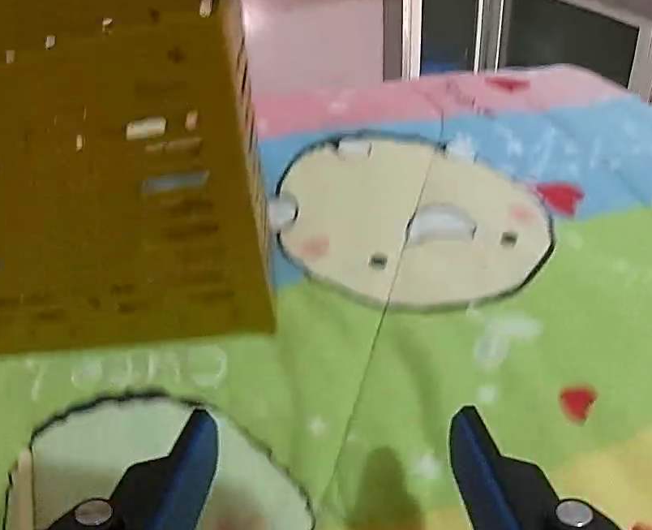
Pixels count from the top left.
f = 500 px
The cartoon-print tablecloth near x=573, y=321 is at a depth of 0.186 m.
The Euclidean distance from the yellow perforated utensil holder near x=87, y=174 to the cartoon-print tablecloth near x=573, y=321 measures 0.192 m.
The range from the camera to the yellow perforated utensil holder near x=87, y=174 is 0.152 m.
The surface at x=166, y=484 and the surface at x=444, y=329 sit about 0.132 m from each other.
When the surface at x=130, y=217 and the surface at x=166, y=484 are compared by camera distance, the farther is the surface at x=130, y=217.
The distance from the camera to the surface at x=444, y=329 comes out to 0.192 m.
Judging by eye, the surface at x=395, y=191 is 0.261 m from the camera.
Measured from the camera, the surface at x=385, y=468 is 0.154 m away.
